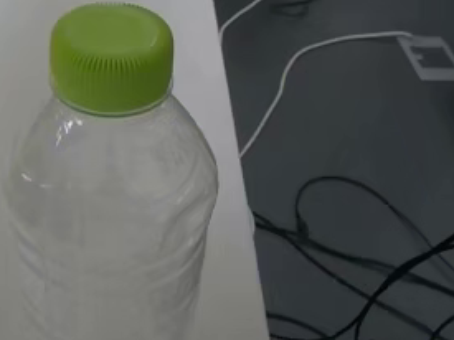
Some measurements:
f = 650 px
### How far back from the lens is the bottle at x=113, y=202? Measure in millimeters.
174 mm

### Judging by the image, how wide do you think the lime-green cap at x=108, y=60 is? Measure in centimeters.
3.0 cm

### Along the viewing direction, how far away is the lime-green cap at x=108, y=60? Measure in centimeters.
15.3 cm

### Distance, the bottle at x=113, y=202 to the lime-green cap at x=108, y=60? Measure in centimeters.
3.9 cm

